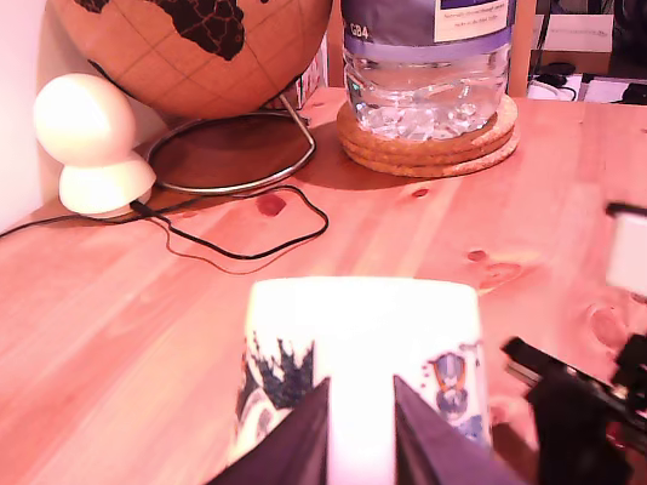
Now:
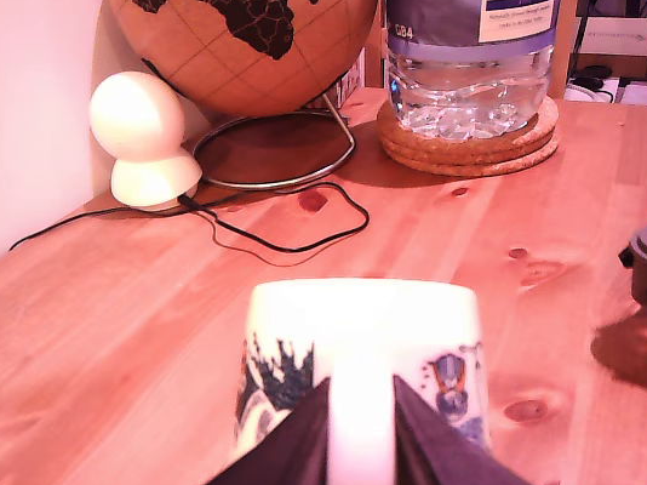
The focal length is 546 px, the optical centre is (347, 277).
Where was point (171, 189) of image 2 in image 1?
[123, 195]
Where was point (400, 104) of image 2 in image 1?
[359, 105]
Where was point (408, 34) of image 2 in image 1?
[364, 34]
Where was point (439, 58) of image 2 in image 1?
[395, 59]
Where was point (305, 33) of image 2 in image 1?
[257, 33]
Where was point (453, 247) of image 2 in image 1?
[413, 251]
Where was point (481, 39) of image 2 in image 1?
[437, 39]
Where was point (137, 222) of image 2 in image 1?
[87, 230]
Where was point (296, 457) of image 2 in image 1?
on the gripper
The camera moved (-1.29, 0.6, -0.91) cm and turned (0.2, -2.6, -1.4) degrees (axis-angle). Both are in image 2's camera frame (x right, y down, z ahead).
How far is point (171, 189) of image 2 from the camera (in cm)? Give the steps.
Same point in image 1: (123, 195)
Lens distortion: small
Corrected for the turn = (123, 195) rotated by (-0.2, 2.6, 1.4) degrees = (154, 193)
Shift in x = 154 − 171 = -17 px
Pixels from centre = 154 − 347 = -193 px
Depth = (focal length × move right − pixels from centre × move ahead) / shift = (546 × (-1.29) − (-193) × (-0.91)) / (-17) = (-704.34 − 175.63) / (-17) = -879.97 / (-17) = 51.8 cm
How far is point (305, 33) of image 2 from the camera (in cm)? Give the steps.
Same point in image 1: (257, 33)
Lens distortion: small
Corrected for the turn = (257, 33) rotated by (-0.2, 2.6, 1.4) degrees = (288, 35)
Shift in x = 288 − 305 = -17 px
Pixels from centre = 288 − 347 = -59 px
Depth = (focal length × move right − pixels from centre × move ahead) / shift = (546 × (-1.29) − (-59) × (-0.91)) / (-17) = (-704.34 − 53.69) / (-17) = -758.03 / (-17) = 44.6 cm
